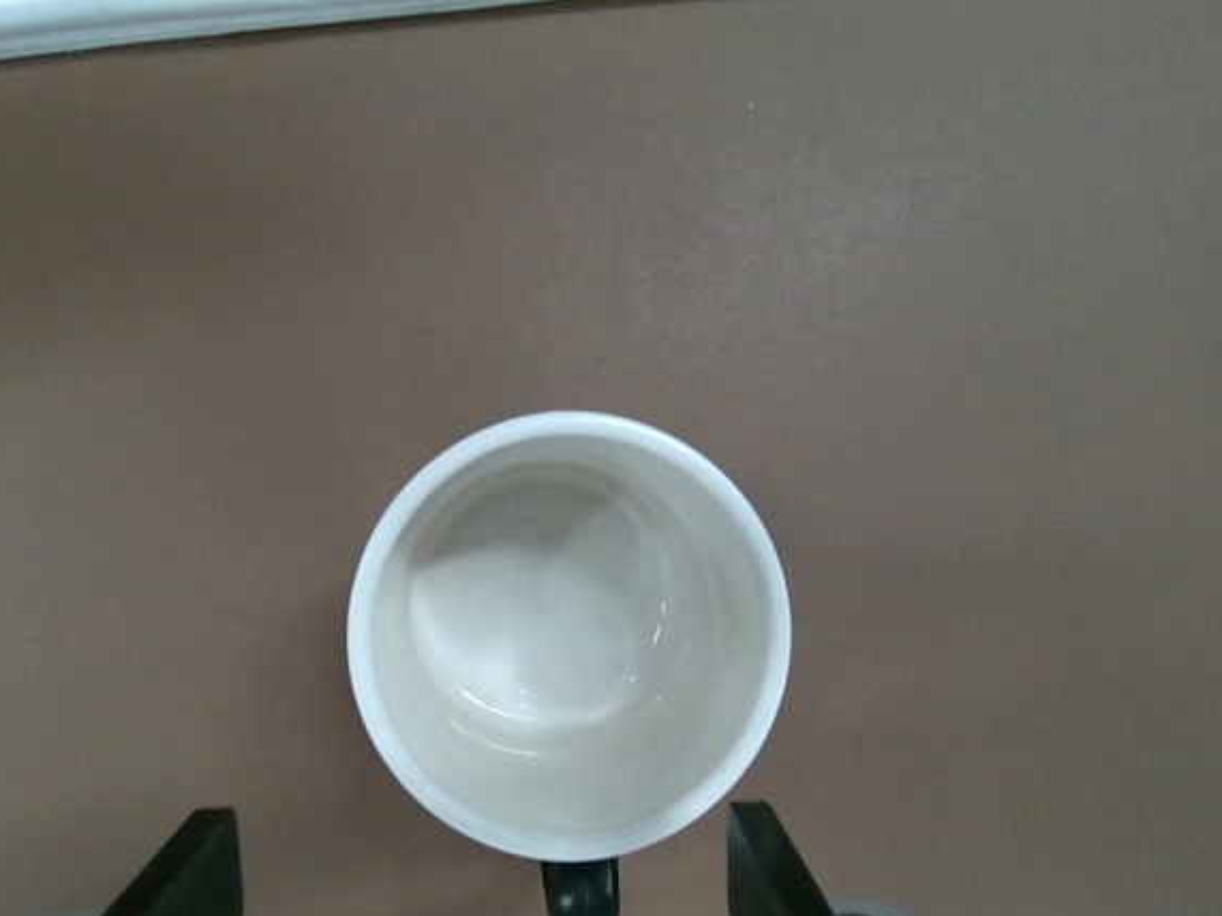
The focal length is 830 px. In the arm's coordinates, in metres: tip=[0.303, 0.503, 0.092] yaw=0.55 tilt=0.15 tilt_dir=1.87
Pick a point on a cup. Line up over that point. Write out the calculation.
Cup: at (568, 613)
Where the gripper would land: (488, 816)
Gap right in the image ~ 0.023 m
Gap up in the image ~ 0.033 m
Image right, in the arm's axes = (cos(yaw), sin(yaw)) = (cos(0.55), sin(0.55)) = (0.853, 0.523)
Image up, in the arm's axes = (-sin(yaw), cos(yaw)) = (-0.523, 0.853)
Move = gap right * image right + gap up * image up = 0.023 * (0.853, 0.523) + 0.033 * (-0.523, 0.853) = (0.002, 0.040) m
Goal = tip + move = (0.303, 0.503) + (0.002, 0.040) = (0.305, 0.543) m
Length of the move = sqrt(0.002**2 + 0.040**2) = 0.040 m
Lined up already (within 0.02 m)? 0.040 >= 0.02, so no
